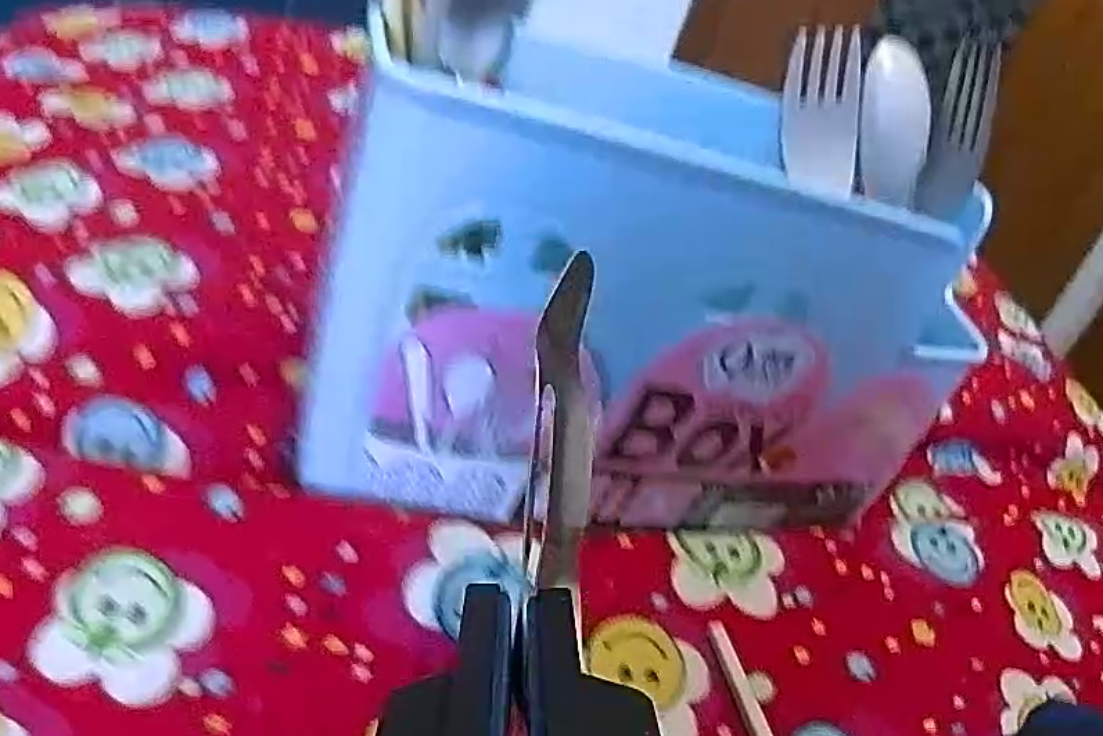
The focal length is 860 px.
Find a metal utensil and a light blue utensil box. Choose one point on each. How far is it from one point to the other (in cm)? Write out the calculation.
Metal utensil: at (825, 56), depth ≈ 21.9 cm
Light blue utensil box: at (779, 337), depth ≈ 19.7 cm
Gap across the image ≈ 8.6 cm
Depth gap = 21.9 - 19.7 = 2.2 cm
Straight-line distance = √(gap across the image² + depth gap²) = √(8.6² + 2.2²) = 8.9 cm
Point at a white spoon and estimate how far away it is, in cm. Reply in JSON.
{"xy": [894, 93], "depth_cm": 23.1}
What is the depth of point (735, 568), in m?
0.235
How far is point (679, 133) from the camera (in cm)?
22.9
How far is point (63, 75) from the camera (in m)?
0.331
